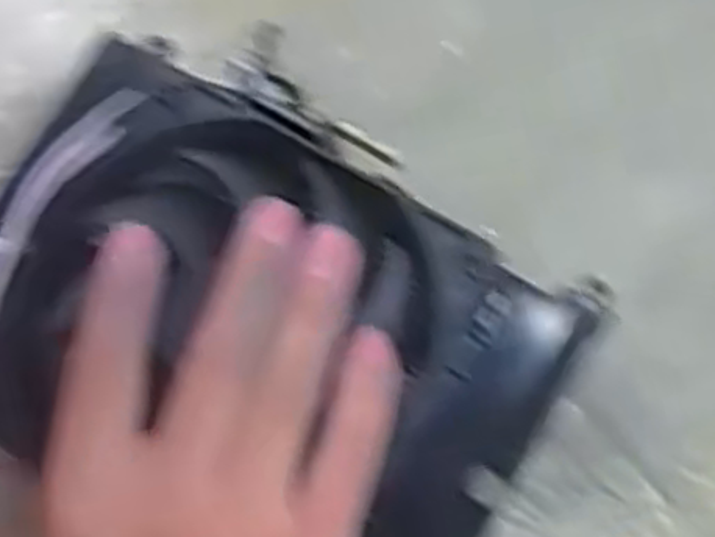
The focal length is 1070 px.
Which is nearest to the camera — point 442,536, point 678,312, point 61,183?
point 442,536

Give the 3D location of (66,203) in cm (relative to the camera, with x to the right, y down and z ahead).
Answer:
(-8.7, -1.9, 33.8)

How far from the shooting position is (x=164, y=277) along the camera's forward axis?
0.317 m

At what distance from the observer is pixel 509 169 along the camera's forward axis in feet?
1.345

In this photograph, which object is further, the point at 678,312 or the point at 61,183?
the point at 678,312

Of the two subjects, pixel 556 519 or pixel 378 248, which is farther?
pixel 556 519

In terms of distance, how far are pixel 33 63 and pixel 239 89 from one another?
154 mm

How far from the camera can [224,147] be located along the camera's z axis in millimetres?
329

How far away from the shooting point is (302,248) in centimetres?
30.7

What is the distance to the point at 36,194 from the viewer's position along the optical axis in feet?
1.123

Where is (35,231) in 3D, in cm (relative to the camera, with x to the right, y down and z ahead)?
(-9.7, -1.1, 33.8)

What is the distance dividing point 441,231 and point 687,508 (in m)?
0.144

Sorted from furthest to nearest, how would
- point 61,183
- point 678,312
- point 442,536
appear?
1. point 678,312
2. point 61,183
3. point 442,536

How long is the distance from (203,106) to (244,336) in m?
0.075

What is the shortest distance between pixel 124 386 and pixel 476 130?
18.1cm

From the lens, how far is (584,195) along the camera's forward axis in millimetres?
403

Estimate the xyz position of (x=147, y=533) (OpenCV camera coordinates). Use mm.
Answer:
(-52, 66, 271)

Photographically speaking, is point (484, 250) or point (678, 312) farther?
point (678, 312)

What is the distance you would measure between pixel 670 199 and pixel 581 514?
125 mm

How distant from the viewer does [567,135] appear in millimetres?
412

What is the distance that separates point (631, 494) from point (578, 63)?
0.557 ft

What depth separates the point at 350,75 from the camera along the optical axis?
426 millimetres

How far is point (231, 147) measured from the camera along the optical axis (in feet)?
1.076
